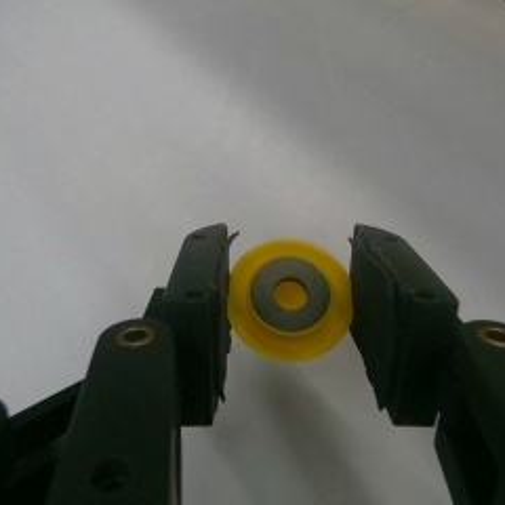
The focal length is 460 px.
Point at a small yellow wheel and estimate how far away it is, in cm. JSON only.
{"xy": [289, 306], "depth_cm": 8.9}
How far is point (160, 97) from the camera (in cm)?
19.2
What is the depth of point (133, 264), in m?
0.148
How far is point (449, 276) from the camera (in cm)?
14.5
